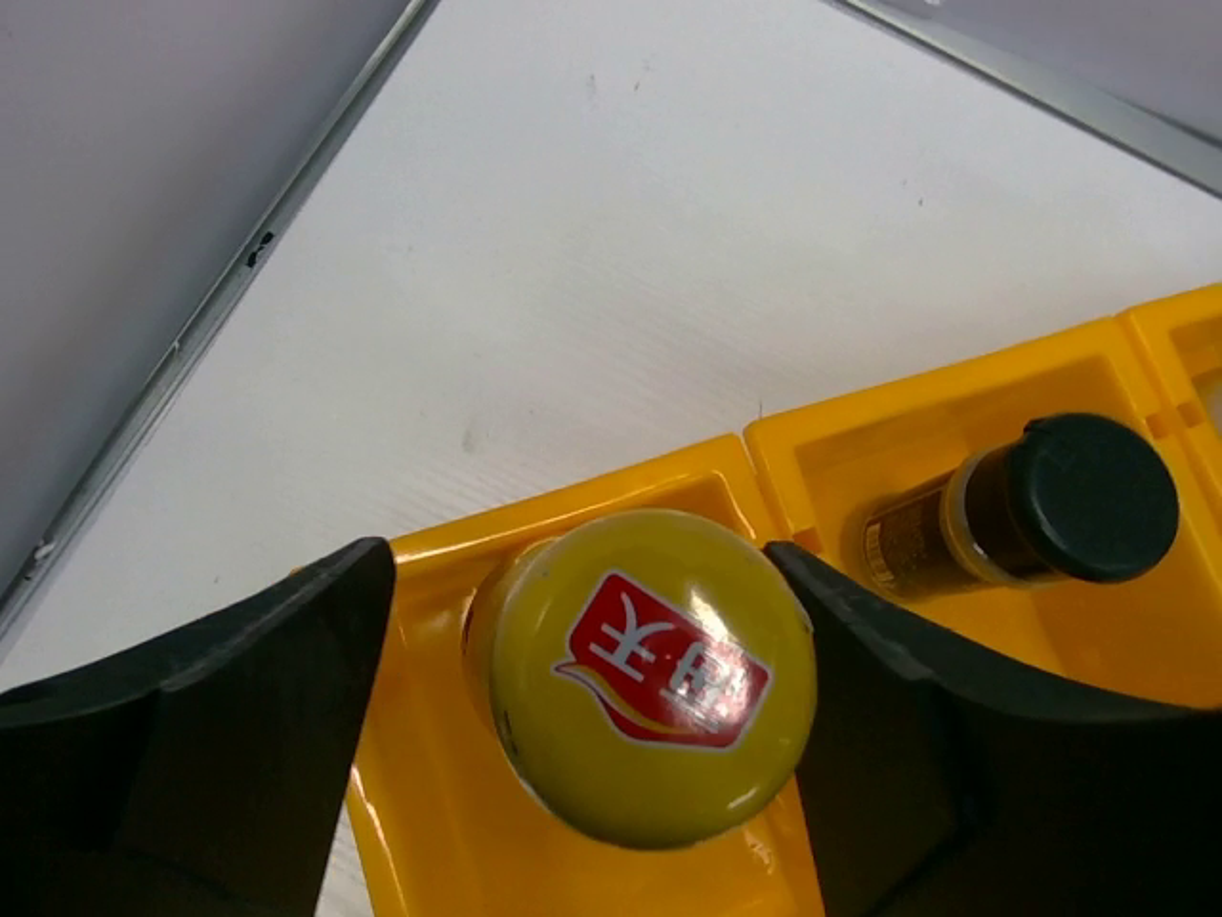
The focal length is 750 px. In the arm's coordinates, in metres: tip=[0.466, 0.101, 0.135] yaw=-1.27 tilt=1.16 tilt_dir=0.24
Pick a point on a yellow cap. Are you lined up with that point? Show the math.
Yellow cap: at (642, 650)
Where the gripper would land if lowered vertically: (575, 555)
Gap right in the picture ~ 0.002 m
Gap up in the picture ~ -0.021 m
Picture right, in the arm's axes = (cos(yaw), sin(yaw)) = (cos(-1.27), sin(-1.27)) = (0.296, -0.955)
Picture up, in the arm's axes = (-sin(yaw), cos(yaw)) = (0.955, 0.296)
Move = gap right * picture right + gap up * picture up = 0.002 * (0.296, -0.955) + (-0.021) * (0.955, 0.296) = (-0.019, -0.008) m
Goal = tip + move = (0.466, 0.101) + (-0.019, -0.008) = (0.447, 0.093) m
Length of the move = sqrt((-0.019)**2 + (-0.008)**2) = 0.021 m
Lined up (within 0.02 m)? 0.021 >= 0.02, so no
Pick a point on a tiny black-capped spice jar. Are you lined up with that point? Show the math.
Tiny black-capped spice jar: at (1075, 501)
Where the gripper would land if lowered vertically: (575, 555)
Gap right in the picture ~ 0.116 m
Gap up in the picture ~ 0.015 m
Picture right, in the arm's axes = (cos(yaw), sin(yaw)) = (cos(-1.27), sin(-1.27)) = (0.296, -0.955)
Picture up, in the arm's axes = (-sin(yaw), cos(yaw)) = (0.955, 0.296)
Move = gap right * picture right + gap up * picture up = 0.116 * (0.296, -0.955) + 0.015 * (0.955, 0.296) = (0.049, -0.106) m
Goal = tip + move = (0.466, 0.101) + (0.049, -0.106) = (0.515, -0.005) m
Length of the move = sqrt(0.049**2 + (-0.106)**2) = 0.117 m
Lined up (within 0.02 m)? 0.117 >= 0.02, so no
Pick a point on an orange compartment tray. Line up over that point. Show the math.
Orange compartment tray: at (455, 841)
Where the gripper would land if lowered vertically: (575, 555)
Gap right in the picture ~ -0.027 m
Gap up in the picture ~ -0.073 m
Picture right, in the arm's axes = (cos(yaw), sin(yaw)) = (cos(-1.27), sin(-1.27)) = (0.296, -0.955)
Picture up, in the arm's axes = (-sin(yaw), cos(yaw)) = (0.955, 0.296)
Move = gap right * picture right + gap up * picture up = -0.027 * (0.296, -0.955) + (-0.073) * (0.955, 0.296) = (-0.078, 0.004) m
Goal = tip + move = (0.466, 0.101) + (-0.078, 0.004) = (0.388, 0.105) m
Length of the move = sqrt((-0.078)**2 + 0.004**2) = 0.078 m
Already lined up (within 0.02 m)? 0.078 >= 0.02, so no
